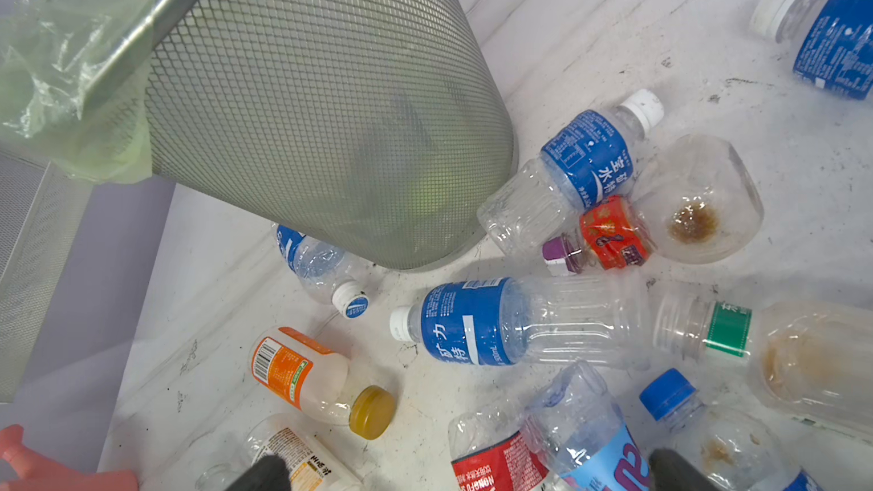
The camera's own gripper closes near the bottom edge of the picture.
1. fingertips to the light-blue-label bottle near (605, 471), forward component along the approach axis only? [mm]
The forward offset of the light-blue-label bottle near (605, 471) from the gripper's fingertips along the gripper's pointing direction is 62 millimetres.
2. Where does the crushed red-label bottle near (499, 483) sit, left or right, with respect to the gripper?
To reach the crushed red-label bottle near (499, 483), the hand has to go right.
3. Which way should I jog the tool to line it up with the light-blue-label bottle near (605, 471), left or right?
From the hand's current position, the light-blue-label bottle near (605, 471) is to the right.
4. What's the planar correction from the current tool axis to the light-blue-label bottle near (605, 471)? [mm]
The alignment correction needed for the light-blue-label bottle near (605, 471) in the tool frame is 72 millimetres right and 90 millimetres down.
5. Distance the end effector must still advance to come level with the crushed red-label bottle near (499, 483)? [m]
The crushed red-label bottle near (499, 483) lies ahead of the gripper tips, along the gripper axis, by 0.098 metres.
